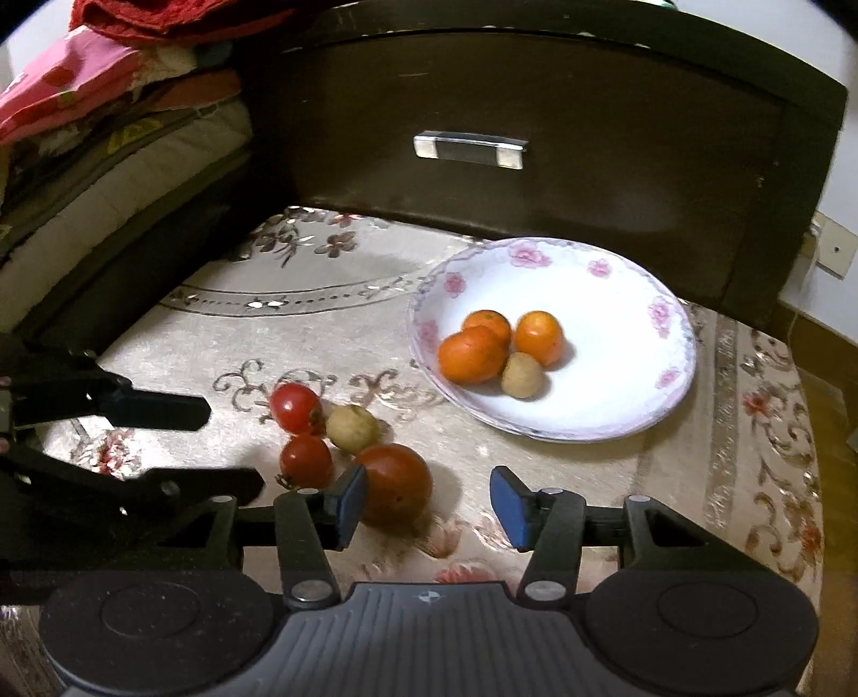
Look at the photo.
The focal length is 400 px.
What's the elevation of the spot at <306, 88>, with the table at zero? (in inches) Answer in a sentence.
It's 5.8 inches up.
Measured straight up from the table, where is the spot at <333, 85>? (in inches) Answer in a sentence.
Its height is 5.8 inches.
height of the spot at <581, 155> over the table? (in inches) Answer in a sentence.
Its height is 3.7 inches.
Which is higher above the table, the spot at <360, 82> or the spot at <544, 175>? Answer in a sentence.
It's the spot at <360, 82>.
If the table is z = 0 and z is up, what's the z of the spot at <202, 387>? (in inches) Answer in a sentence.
It's 0.0 inches up.
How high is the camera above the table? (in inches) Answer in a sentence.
The camera is at 7.4 inches.
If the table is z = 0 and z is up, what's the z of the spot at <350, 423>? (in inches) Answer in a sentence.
Its height is 0.8 inches.
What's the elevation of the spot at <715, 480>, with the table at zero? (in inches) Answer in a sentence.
Its height is 0.0 inches.
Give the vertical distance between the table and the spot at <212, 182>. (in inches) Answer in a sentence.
Its height is 2.8 inches.
